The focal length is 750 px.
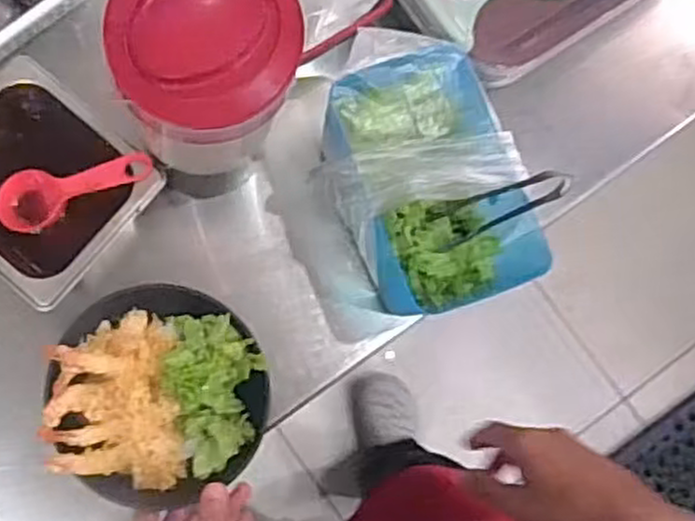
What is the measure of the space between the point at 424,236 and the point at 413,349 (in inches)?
44.66

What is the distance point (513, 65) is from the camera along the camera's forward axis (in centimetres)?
80.5

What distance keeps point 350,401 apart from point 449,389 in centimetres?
29.5

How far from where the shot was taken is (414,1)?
75.1 cm

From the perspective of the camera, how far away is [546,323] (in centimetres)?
167.0

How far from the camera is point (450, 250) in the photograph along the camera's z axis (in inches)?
27.47

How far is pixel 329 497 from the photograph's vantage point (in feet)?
4.938

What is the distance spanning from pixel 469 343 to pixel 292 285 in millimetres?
1062

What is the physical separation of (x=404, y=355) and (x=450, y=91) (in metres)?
1.199

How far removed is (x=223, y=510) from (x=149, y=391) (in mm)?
114

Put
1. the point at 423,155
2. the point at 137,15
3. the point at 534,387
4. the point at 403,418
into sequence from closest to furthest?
the point at 137,15 → the point at 423,155 → the point at 403,418 → the point at 534,387

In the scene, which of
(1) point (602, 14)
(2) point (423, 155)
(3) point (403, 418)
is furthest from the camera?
(3) point (403, 418)

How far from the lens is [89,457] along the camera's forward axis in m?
0.584

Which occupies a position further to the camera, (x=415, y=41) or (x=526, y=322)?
(x=526, y=322)

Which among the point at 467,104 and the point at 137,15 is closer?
the point at 137,15

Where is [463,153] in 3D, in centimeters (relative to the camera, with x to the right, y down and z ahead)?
(9.1, -8.5, 63.8)

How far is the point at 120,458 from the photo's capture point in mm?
587

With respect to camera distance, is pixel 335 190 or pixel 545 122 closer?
pixel 335 190

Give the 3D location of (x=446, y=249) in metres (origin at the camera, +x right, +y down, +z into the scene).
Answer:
(0.086, -0.008, 0.696)

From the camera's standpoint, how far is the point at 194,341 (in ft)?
2.053

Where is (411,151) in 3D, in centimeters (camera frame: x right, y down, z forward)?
(4.9, -8.8, 63.6)

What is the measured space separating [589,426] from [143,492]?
123.3cm

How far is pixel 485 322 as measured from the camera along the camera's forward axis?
1699 mm
